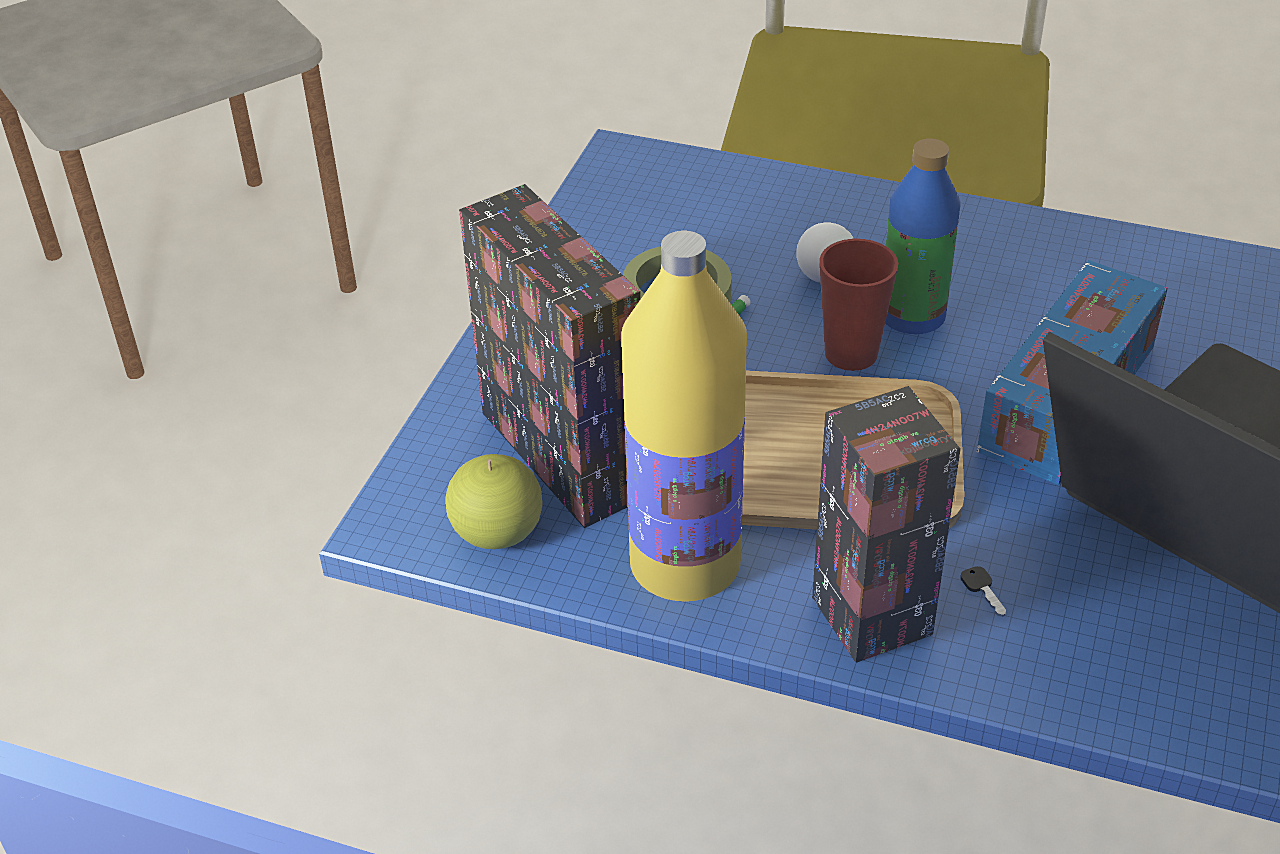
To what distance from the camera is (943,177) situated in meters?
1.450

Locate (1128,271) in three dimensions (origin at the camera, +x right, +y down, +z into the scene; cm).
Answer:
(46.1, -14.7, 160.3)

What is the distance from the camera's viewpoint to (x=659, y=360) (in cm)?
115.7

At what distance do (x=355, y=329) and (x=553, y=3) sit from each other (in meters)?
1.098

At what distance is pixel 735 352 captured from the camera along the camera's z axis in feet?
3.833

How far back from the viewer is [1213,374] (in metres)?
1.476

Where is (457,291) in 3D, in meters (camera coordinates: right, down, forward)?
(-0.307, -0.228, 2.859)

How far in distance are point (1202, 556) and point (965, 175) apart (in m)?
1.064

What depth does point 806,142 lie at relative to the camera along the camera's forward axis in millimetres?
2344

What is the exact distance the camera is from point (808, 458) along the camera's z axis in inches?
56.04

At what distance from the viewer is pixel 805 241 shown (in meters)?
1.571

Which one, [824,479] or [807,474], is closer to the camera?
[824,479]

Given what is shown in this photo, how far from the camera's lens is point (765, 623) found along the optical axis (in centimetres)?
129.7

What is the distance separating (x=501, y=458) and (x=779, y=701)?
983 mm

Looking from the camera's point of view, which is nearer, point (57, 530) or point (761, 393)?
point (761, 393)

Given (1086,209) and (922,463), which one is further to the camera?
(1086,209)

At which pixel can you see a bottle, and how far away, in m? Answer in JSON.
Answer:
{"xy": [684, 428], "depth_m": 1.190}

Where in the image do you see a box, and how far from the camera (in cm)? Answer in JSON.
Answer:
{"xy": [883, 521], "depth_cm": 116.8}

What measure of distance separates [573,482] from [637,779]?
876 mm
